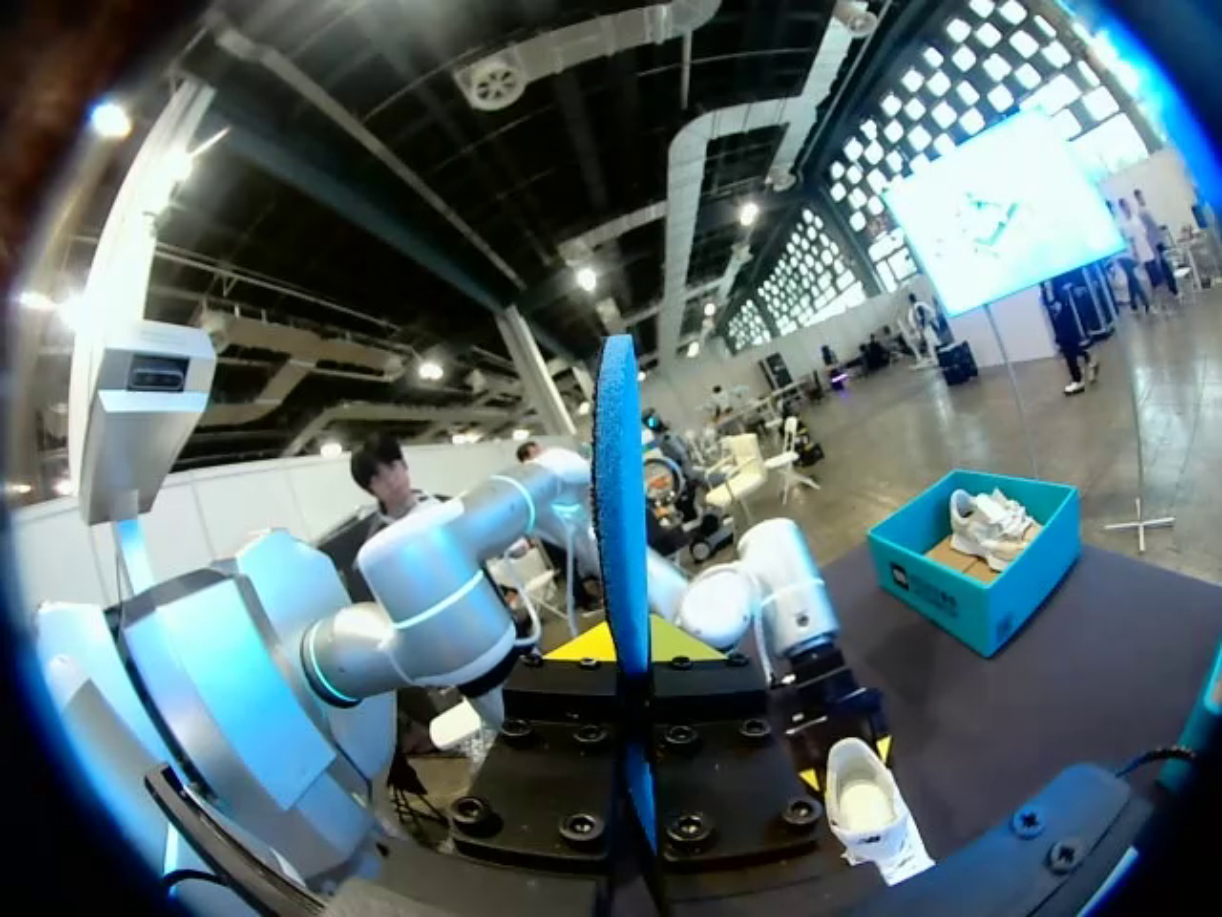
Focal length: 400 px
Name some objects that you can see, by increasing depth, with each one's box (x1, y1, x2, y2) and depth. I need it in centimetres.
beige chair: [705, 434, 768, 523], 301.2 cm
beige chair: [764, 416, 821, 504], 387.5 cm

